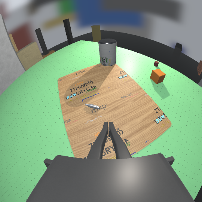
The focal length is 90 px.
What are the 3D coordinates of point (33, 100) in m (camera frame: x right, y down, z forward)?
(-0.281, -0.002, 0.309)

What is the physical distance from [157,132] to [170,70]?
347 mm

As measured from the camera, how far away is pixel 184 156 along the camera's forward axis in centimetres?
13.6

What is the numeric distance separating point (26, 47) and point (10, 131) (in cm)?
136.8

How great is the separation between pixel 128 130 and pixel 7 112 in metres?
0.55

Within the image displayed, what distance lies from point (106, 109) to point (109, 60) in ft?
0.71

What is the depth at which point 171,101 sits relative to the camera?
0.24m

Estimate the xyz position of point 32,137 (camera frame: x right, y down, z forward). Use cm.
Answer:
(-21.6, 11.3, 21.6)

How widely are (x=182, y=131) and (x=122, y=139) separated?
0.610ft

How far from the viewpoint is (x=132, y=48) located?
7.697 ft

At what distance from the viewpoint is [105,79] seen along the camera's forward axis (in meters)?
0.33

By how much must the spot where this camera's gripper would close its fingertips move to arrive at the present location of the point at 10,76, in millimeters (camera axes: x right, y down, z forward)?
(-1279, -384, 638)

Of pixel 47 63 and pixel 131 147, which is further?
pixel 47 63

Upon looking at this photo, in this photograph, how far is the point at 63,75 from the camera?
0.38 m

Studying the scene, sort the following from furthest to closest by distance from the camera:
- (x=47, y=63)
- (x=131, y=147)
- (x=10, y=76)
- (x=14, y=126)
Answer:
1. (x=10, y=76)
2. (x=47, y=63)
3. (x=14, y=126)
4. (x=131, y=147)

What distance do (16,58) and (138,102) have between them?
1460mm

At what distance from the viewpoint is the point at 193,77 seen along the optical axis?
1439 mm

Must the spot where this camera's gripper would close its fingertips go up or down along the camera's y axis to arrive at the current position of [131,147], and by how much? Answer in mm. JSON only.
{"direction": "down", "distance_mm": 63}

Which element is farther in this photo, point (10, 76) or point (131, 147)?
point (10, 76)

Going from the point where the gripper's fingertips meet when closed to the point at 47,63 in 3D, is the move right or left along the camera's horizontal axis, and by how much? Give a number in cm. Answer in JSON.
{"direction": "left", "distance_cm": 36.9}

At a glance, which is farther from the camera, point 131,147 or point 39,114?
point 39,114

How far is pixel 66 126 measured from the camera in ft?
0.76

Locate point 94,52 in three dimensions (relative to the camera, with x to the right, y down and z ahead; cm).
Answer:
(-4.0, -29.3, 49.6)

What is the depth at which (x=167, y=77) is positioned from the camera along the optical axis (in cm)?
31.5

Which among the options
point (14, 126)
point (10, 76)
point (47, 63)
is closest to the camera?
point (14, 126)

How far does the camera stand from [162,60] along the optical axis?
74.75 inches

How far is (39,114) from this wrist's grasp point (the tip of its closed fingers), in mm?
252
